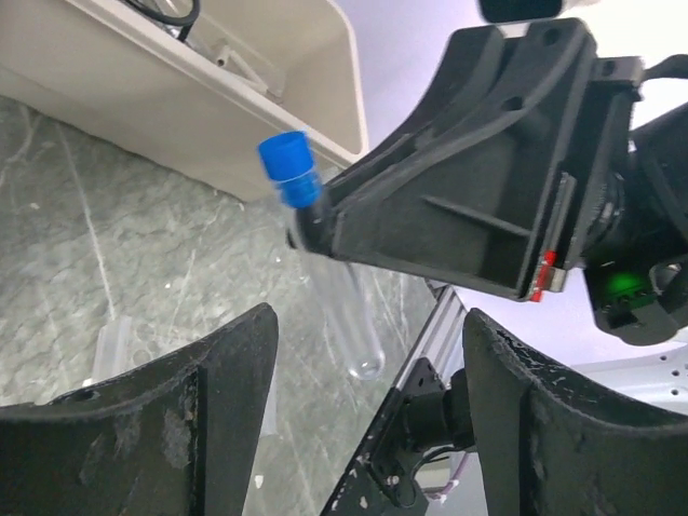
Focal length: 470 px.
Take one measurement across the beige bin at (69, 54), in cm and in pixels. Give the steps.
Real size ≈ 27.6 cm
Edges: (17, 99), (361, 99)
Apparent size = 361 − 17 = 344 px
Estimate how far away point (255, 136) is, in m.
0.373
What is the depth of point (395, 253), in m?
0.138
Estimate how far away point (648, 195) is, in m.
0.224
